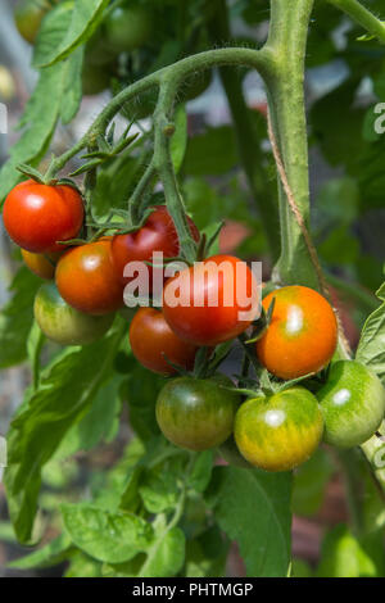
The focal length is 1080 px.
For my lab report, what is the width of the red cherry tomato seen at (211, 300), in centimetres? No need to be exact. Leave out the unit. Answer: 3
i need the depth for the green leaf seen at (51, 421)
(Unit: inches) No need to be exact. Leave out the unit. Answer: 20
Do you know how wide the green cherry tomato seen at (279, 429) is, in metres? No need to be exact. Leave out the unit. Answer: 0.03
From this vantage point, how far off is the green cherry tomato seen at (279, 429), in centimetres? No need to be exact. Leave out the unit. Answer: 37
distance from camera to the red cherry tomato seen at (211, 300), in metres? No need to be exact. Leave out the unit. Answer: 0.35
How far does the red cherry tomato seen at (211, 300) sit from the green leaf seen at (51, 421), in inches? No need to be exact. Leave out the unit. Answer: 7
